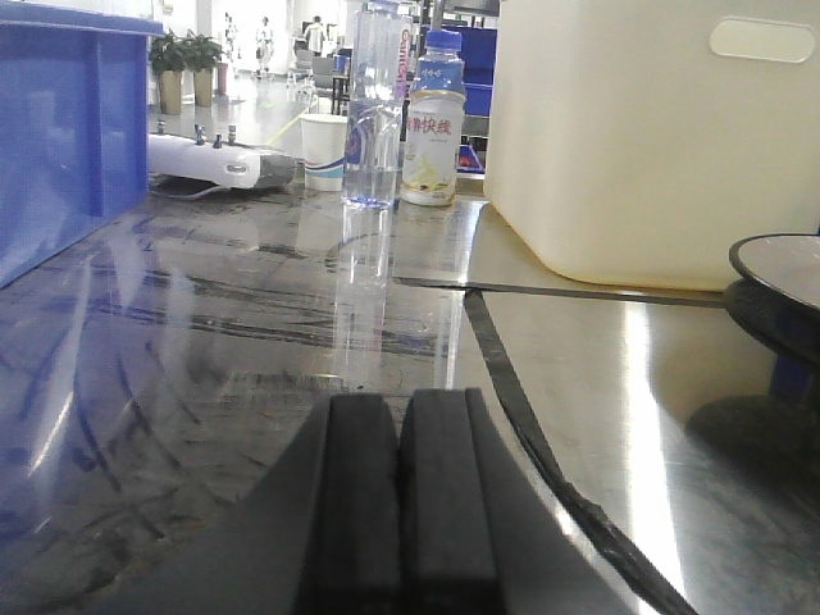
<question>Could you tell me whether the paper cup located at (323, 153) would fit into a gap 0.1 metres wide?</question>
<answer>yep</answer>
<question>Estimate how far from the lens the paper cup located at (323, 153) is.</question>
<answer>approximately 71.8 centimetres</answer>
